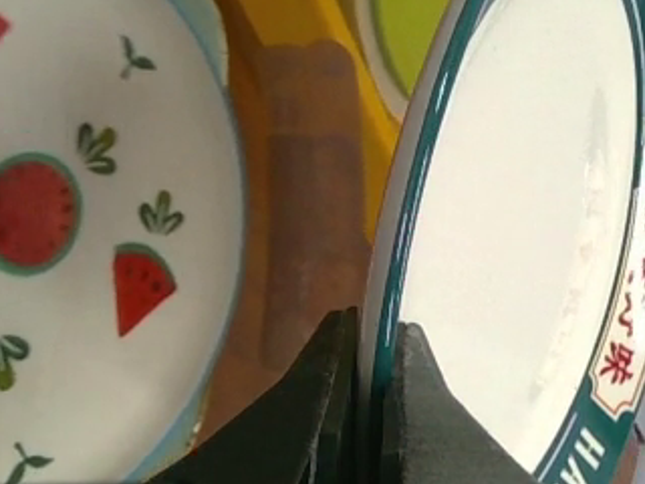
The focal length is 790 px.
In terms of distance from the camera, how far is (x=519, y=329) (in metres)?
0.209

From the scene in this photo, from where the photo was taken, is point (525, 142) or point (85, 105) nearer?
point (525, 142)

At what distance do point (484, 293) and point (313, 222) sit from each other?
0.549ft

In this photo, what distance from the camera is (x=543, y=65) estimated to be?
184mm

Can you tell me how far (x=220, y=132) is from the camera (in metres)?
0.346

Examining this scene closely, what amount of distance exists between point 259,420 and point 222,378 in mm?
269

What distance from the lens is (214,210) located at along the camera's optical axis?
34.6 centimetres

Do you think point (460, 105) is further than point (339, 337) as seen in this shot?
Yes

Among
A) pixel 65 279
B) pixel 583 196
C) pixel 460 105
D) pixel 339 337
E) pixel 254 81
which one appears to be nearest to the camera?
pixel 339 337

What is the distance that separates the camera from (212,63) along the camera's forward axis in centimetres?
34.2

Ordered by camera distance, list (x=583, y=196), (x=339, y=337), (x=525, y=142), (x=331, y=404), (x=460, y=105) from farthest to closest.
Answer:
(x=583, y=196) → (x=525, y=142) → (x=460, y=105) → (x=339, y=337) → (x=331, y=404)

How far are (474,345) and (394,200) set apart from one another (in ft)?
0.276

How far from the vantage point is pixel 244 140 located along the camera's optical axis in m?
0.359

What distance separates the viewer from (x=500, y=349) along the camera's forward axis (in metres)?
0.201

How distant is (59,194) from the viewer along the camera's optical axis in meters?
0.286

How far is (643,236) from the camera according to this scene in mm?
256

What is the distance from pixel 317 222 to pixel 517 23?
190 mm

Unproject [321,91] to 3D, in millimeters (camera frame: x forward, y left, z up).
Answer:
(340, 0, 65)

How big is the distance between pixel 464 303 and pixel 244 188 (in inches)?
7.40

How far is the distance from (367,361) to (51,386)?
0.666 feet

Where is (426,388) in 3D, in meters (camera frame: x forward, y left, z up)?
(0.105, -0.014, -0.019)

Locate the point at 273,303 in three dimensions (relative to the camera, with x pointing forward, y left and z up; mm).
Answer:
(358, 21, -27)
